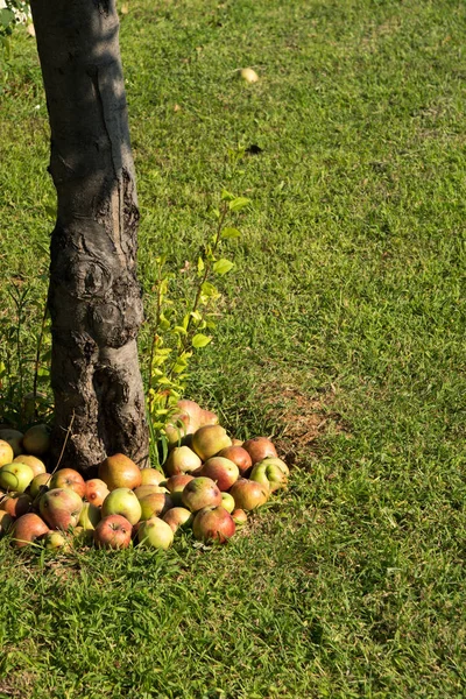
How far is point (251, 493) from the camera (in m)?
3.672
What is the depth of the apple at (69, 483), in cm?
354.9
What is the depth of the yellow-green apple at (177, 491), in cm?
371.7
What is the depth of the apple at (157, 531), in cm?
342.6
